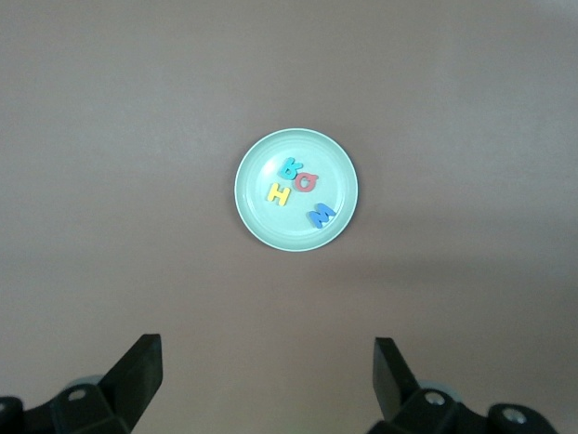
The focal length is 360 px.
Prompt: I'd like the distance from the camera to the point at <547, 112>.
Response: The point at <547, 112> sits about 592 millimetres away.

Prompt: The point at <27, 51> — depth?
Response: The camera is 580 millimetres from the point at <27, 51>.

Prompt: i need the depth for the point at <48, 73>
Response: Looks like 585 millimetres.

